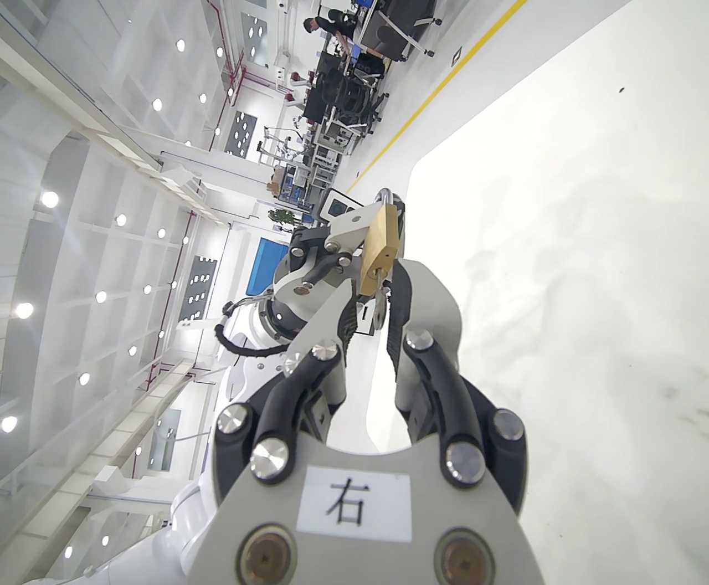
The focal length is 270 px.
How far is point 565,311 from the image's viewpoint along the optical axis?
0.814ft

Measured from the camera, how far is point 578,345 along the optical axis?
0.757 ft

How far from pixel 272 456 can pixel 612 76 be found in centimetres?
40.2

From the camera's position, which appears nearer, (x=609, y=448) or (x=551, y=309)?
(x=609, y=448)

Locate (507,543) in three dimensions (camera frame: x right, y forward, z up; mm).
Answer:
(33, 53, -60)

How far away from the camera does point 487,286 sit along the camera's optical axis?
0.35m

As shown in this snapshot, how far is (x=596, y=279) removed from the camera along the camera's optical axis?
0.23 meters

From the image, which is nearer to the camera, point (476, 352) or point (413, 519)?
point (413, 519)

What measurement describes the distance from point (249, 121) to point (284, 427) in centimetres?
813.5

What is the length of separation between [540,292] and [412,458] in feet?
0.90

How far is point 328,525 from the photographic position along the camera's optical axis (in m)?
0.06

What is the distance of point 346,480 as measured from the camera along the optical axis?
66 millimetres

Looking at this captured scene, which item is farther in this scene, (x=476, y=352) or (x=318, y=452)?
(x=476, y=352)

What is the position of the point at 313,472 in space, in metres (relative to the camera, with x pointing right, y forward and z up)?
(-0.012, 0.068, -0.052)

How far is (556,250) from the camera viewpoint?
0.27 m

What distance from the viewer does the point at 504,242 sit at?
335mm
